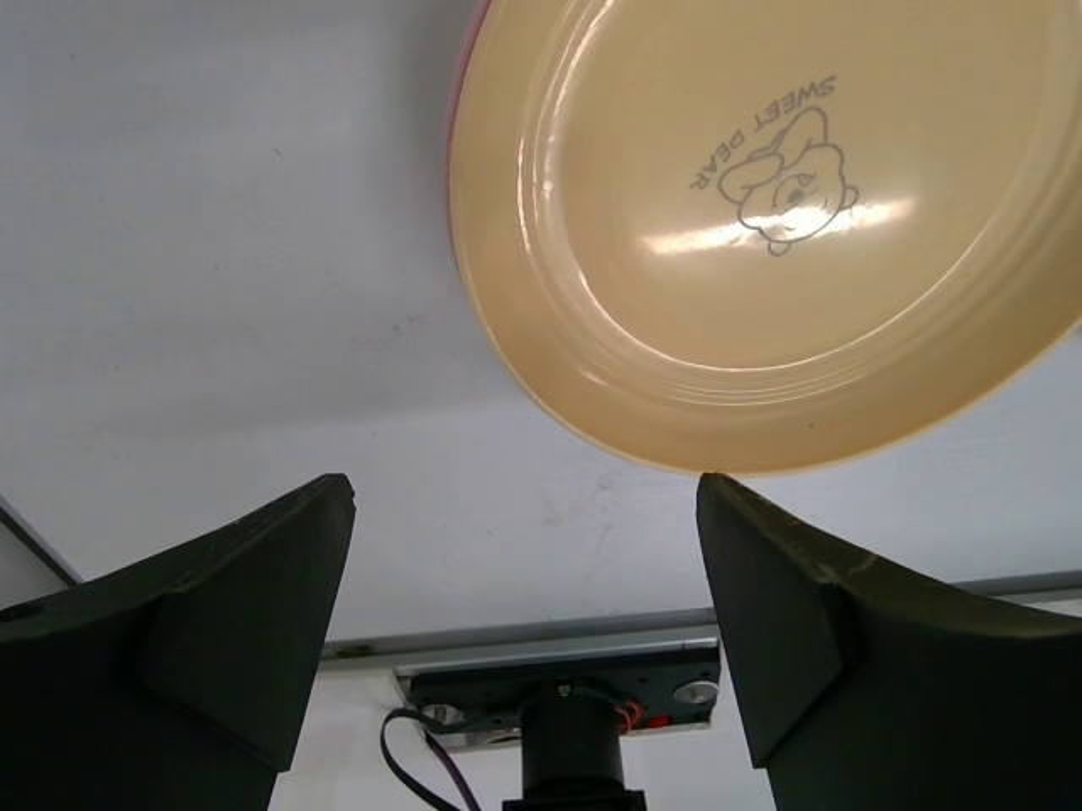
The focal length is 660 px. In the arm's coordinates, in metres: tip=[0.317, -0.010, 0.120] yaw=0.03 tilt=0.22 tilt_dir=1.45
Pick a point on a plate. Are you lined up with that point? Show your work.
Plate: at (765, 232)
Going straight down, the gripper lands at: (519, 340)
Offset right in the image ~ 0.080 m
Offset up in the image ~ 0.019 m
Image right, in the arm's axes = (cos(yaw), sin(yaw)) = (cos(0.03), sin(0.03)) = (1.000, 0.030)
Image up, in the arm's axes = (-sin(yaw), cos(yaw)) = (-0.030, 1.000)
Move = offset right * image right + offset up * image up = 0.080 * (1.000, 0.030) + 0.019 * (-0.030, 1.000) = (0.079, 0.021) m
Target = tip + move = (0.317, -0.010) + (0.079, 0.021) = (0.396, 0.011) m
Distance to move = sqrt(0.079**2 + 0.021**2) = 0.082 m
Lined up (within 0.02 m)? 0.082 >= 0.02, so no
